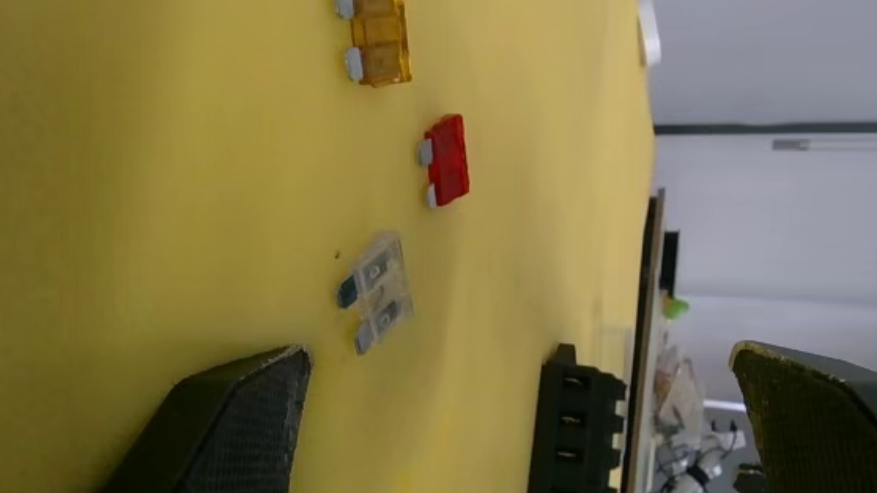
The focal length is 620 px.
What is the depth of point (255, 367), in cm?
7.8
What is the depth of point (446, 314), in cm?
15.3
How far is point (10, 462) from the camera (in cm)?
5.9
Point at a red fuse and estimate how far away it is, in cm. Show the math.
Pixel: (444, 145)
Opposite edges: (439, 122), (447, 202)
Span in the image = √((447 − 439)² + (202 − 122)²) = 80 px
Actual span ≈ 1.8 cm
Depth = focal length × actual span ÷ span in the image = 620 × 1.8 ÷ 80 = 13.9 cm
